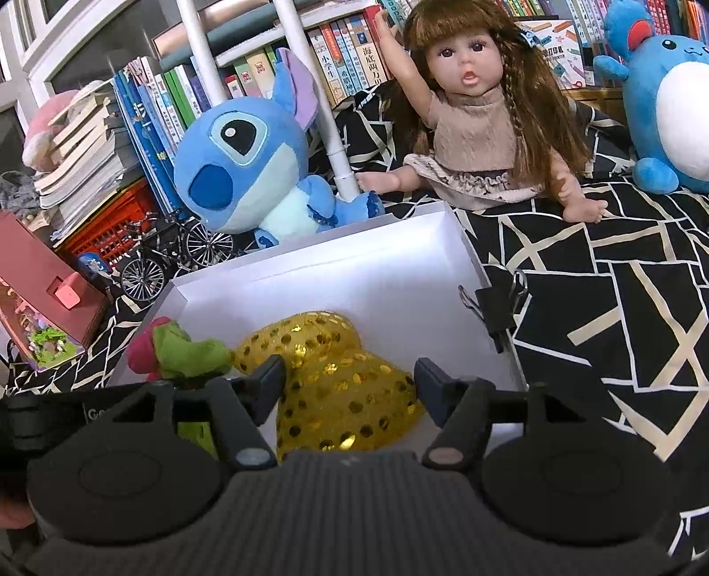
Quick one: depth of point column 141, row 157?
1: 7.8 inches
2: 14.0 inches
3: 4.3 inches
4: 2.4 inches
2

How far does the camera sit from point column 85, row 275?
1: 32.9 inches
2: 16.7 inches
2

Given point column 395, row 222 and point column 115, row 108, return the one farther from the camera.
1: point column 115, row 108
2: point column 395, row 222
1

how far away is point column 282, row 507 from the camera in this shot
1: 1.8 inches
2: 0.9 inches
1

Is it point column 486, row 209 or point column 482, row 69 that's closer to the camera?
1: point column 482, row 69
2: point column 486, row 209
1

Please give distance of point column 85, row 275 from point column 282, row 507.
1: 22.7 inches
2: 7.2 inches
3: 12.8 inches
1

